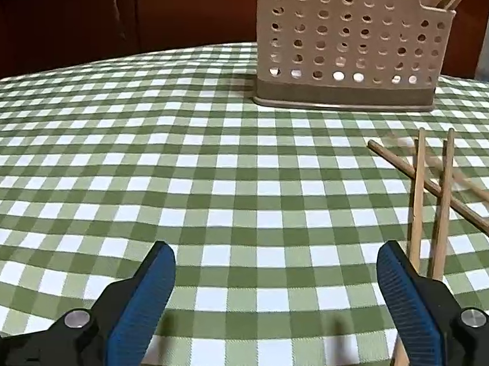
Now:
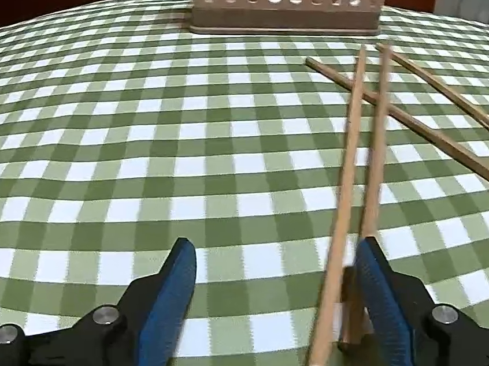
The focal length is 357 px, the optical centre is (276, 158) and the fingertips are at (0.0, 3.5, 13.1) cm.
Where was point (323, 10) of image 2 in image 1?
[383, 87]
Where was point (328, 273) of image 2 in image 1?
[395, 361]
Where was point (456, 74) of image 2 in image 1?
out of view
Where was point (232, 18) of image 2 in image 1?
[296, 93]
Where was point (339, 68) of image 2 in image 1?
[400, 152]
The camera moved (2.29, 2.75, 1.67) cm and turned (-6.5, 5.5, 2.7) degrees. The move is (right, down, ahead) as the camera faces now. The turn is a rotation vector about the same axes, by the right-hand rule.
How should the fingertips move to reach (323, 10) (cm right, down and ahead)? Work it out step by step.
Match in image 1: (383, 87)
Lens distortion: too large to triangulate
Depth ≈ 30.0 cm
Right of the camera ≈ 4.2 cm
Down from the camera ≈ -13.3 cm
Offset = (right, down, depth) - fingertips = (4.2, -13.3, 30.0) - (0.0, 3.5, 13.1) = (4.2, -16.8, 16.9) cm
If I closed now, would that point be between the fingertips? no
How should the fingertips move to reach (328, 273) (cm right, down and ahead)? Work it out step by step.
Match in image 1: (395, 361)
Lens distortion: too large to triangulate
Depth ≈ 12.6 cm
Right of the camera ≈ 1.9 cm
Down from the camera ≈ 4.3 cm
Offset = (right, down, depth) - fingertips = (1.9, 4.3, 12.6) - (0.0, 3.5, 13.1) = (1.9, 0.8, -0.5) cm
If I closed now, would that point be between the fingertips? yes
